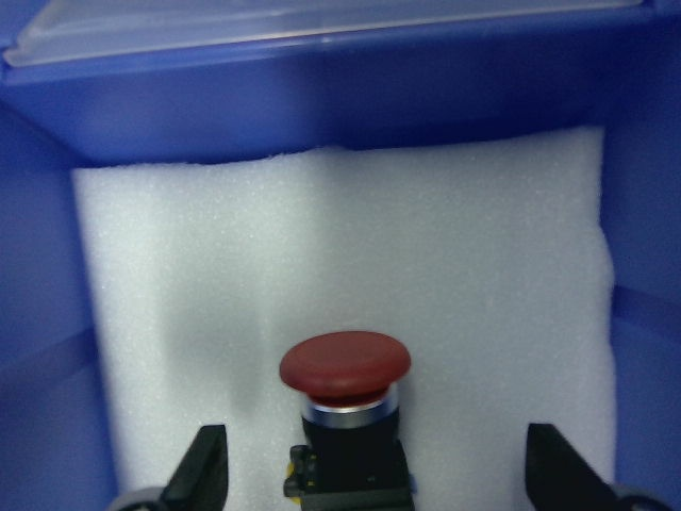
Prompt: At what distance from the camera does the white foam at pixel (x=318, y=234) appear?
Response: 163 mm.

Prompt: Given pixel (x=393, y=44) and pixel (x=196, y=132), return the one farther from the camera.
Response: Pixel (x=196, y=132).

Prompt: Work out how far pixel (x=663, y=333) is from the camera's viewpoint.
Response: 140 mm.

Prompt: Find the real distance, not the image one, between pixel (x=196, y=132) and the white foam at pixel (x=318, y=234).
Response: 49 mm.

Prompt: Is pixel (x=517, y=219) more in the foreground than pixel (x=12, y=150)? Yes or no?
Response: No.

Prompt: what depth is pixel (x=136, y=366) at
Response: 168 mm.

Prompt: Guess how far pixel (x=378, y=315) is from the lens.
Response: 166 mm.

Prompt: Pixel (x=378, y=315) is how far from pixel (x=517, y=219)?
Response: 55 mm.

